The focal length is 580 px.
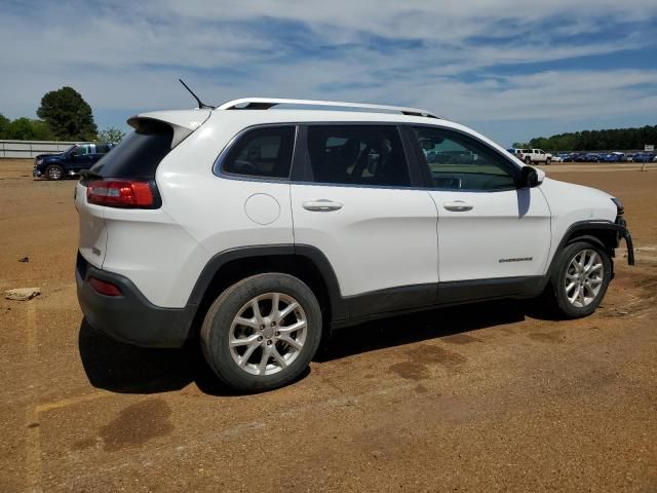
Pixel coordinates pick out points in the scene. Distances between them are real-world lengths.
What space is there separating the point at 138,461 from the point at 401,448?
4.48 feet

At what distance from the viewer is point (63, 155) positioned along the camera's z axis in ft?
86.0

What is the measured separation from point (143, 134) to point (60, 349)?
192 centimetres

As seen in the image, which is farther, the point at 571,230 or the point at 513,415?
the point at 571,230

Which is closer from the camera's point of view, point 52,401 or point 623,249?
point 52,401

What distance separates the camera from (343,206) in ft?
12.7

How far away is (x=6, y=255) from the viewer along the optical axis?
789cm

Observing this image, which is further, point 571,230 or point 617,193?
point 617,193

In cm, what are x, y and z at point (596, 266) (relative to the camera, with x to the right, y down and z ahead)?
(247, 18, 533)

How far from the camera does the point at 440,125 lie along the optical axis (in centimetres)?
451

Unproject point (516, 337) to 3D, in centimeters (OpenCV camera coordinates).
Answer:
(159, 77, 489)

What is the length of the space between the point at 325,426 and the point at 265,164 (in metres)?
1.65

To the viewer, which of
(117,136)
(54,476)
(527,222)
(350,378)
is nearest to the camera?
(54,476)

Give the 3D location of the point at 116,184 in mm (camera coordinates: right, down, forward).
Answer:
(-1237, -362, 3385)

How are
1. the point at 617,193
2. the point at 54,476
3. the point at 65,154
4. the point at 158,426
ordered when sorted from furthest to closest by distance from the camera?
1. the point at 65,154
2. the point at 617,193
3. the point at 158,426
4. the point at 54,476

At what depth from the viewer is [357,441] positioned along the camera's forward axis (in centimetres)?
316

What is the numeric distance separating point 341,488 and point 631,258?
423 centimetres

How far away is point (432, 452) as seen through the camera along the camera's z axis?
3047mm

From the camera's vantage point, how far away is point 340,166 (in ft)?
13.1

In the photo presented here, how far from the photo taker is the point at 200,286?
11.4 feet

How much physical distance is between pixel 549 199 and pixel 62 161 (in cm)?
2537

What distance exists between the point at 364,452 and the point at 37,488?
1589mm

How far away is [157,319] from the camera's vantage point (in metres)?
3.40
